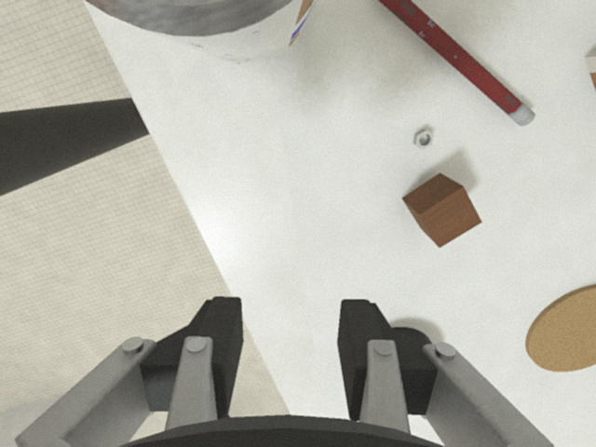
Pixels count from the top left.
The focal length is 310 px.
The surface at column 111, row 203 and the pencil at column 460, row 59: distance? 128.1 cm
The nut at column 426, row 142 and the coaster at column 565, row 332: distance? 21.1 cm
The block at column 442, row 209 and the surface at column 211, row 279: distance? 127.2 cm
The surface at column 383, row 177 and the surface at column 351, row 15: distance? 8.9 cm
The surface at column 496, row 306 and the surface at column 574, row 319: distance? 6.7 cm
